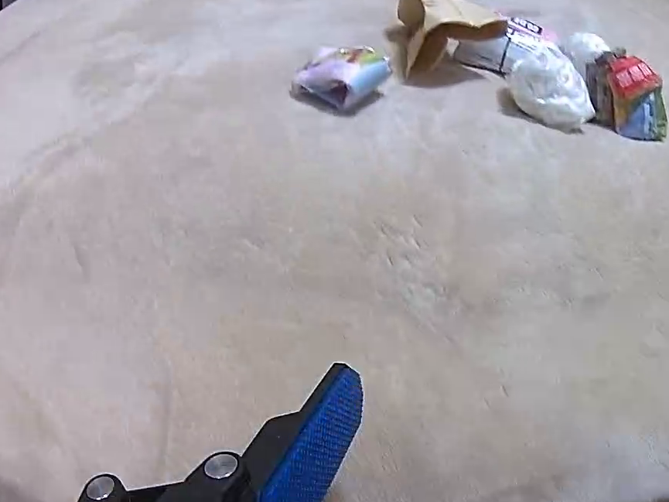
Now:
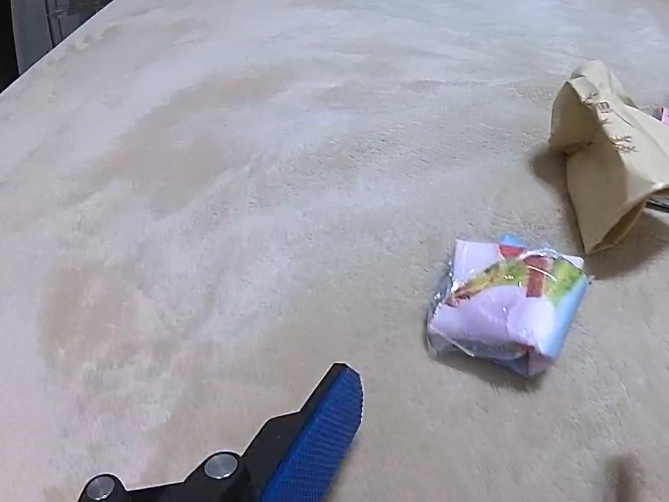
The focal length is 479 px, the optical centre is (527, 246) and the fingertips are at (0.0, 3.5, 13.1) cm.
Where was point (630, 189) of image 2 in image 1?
[426, 26]
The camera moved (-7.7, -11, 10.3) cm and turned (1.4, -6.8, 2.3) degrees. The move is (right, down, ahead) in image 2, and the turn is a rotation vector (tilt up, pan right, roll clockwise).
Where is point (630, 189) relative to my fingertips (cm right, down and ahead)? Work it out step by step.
Match in image 1: (426, 26)
Lens distortion: too large to triangulate
Depth by eye ~ 18.3 cm
Right of the camera = (x - centre x) * depth / focal length = (630 - 527) * 18.3 / 479 = 3.9 cm
Down from the camera = (y - centre y) * depth / focal length = (189 - 246) * 18.3 / 479 = -2.2 cm
From the fingertips = (right, down, depth) - fingertips = (3.9, -2.2, 18.3) - (0.0, 3.5, 13.1) = (3.9, -5.7, 5.2) cm
Between the fingers? no
